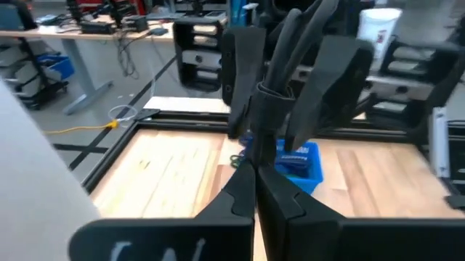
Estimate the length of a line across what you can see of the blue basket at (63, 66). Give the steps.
Real size ≈ 36.6 cm
Edge pixels: (48, 55), (71, 74)
Apparent size = sqrt((71 - 48)^2 + (74 - 55)^2) = 30 px
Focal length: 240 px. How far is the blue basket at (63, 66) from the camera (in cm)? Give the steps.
Distance = focal length * real size / apparent size = 240 * 36.6 / 30 = 292.8 cm
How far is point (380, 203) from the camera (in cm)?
45.0
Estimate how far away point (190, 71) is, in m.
0.199
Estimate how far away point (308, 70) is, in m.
0.159
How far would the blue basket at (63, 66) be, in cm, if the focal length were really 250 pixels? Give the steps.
Distance = focal length * real size / apparent size = 250 * 36.6 / 30 = 305.0 cm
